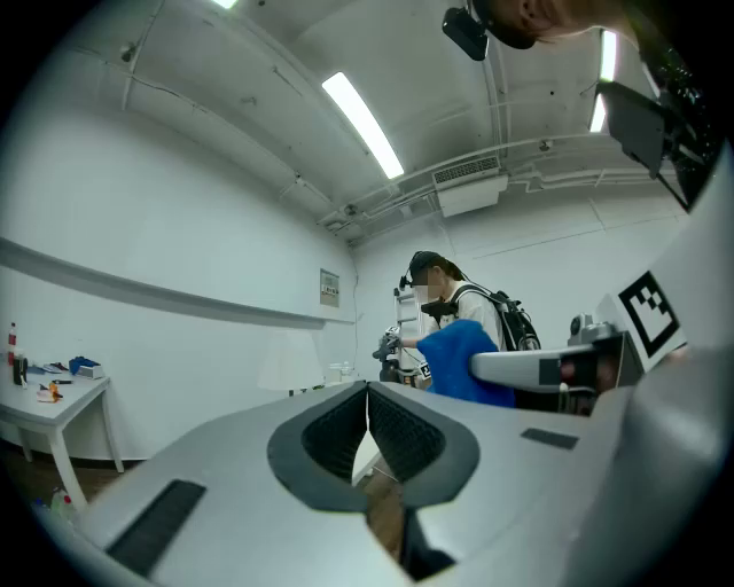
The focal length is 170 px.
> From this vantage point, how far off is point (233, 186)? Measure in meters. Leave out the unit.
1.527
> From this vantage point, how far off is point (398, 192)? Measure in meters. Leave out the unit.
2.417
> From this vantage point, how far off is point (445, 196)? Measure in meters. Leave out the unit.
2.143
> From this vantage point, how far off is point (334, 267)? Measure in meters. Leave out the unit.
2.922
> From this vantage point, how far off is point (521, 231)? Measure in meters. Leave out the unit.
2.051
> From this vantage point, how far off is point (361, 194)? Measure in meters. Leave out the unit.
2.598
